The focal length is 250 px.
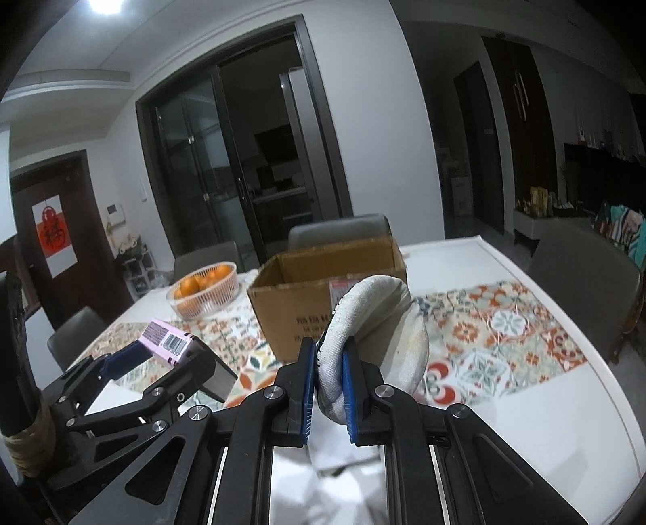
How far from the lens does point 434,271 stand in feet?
1.912

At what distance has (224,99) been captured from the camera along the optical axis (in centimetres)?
133.8

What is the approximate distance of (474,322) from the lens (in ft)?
1.263

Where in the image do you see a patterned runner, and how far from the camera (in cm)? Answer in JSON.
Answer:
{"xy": [504, 323], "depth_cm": 35.4}

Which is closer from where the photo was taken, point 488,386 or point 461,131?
point 488,386

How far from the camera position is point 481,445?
0.048 meters

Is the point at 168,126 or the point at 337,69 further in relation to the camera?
the point at 168,126

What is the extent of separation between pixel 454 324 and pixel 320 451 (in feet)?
1.019

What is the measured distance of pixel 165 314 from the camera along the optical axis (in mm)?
713

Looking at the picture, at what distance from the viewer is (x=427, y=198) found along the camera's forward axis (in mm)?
1406

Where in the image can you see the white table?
(565,404)

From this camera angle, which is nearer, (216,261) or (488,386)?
(488,386)

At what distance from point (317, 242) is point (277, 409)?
0.791 meters

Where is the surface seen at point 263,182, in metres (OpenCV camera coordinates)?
(-0.981, -1.491, 3.607)

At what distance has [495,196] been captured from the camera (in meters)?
2.379

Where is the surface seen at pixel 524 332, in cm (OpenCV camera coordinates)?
(33.6, 9.3, 31.8)

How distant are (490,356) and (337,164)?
1.369m

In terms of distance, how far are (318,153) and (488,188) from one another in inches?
92.06

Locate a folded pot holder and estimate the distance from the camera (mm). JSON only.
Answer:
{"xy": [375, 323], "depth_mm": 135}

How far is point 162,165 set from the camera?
159.8cm
